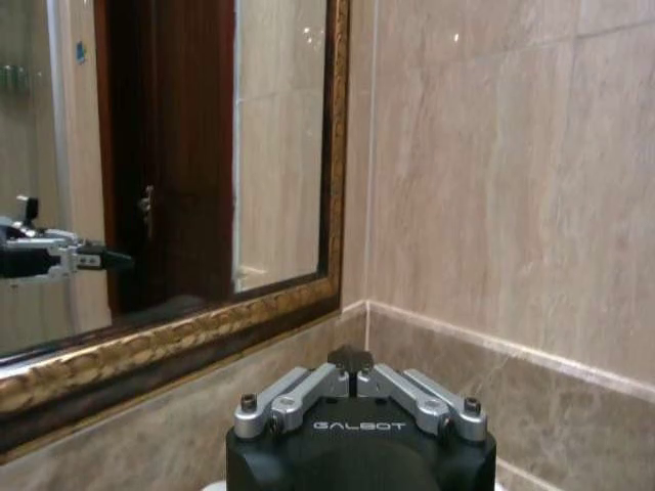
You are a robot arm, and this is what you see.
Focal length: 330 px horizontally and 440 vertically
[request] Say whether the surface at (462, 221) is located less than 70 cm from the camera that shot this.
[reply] Yes.
